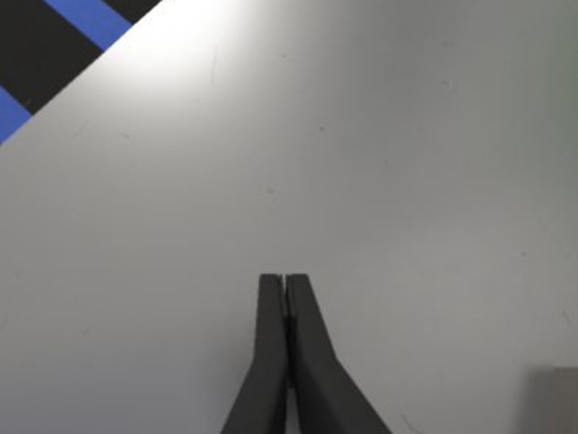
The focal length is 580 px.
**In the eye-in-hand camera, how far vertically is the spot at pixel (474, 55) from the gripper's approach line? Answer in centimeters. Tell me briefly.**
Offset is 5.2 centimeters up.

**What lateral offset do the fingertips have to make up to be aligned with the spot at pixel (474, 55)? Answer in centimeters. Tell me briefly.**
About 5.6 centimeters to the right.

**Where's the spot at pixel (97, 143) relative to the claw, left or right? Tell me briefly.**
From what I can see, left.

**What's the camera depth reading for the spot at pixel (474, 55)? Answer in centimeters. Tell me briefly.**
That's 16.4 centimeters.

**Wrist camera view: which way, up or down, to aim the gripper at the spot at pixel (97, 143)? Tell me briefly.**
Up from the camera's view.

